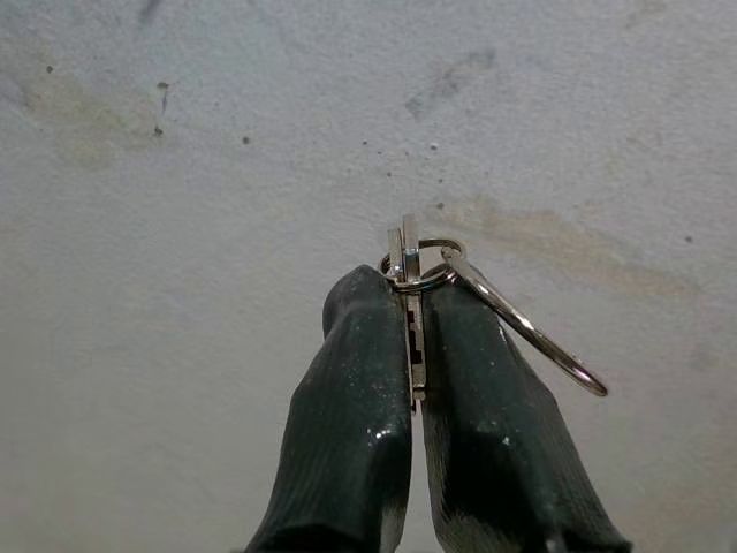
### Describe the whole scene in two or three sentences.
Two dark green-black gripper fingers hold a small set of silver-coloured metal keys on a ring, with another metal piece hanging off to the right. Behind them is a pale grey-white surface with small dark specks and faint brownish stains.

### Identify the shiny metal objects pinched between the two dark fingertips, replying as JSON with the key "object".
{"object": "keys on a ring"}

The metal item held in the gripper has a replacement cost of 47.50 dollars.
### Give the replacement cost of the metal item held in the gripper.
47.50 dollars

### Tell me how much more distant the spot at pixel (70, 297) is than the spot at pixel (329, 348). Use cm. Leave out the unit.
26.9

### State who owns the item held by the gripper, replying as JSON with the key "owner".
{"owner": "cannot tell from the photo"}

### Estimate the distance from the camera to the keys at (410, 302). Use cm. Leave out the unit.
8.7

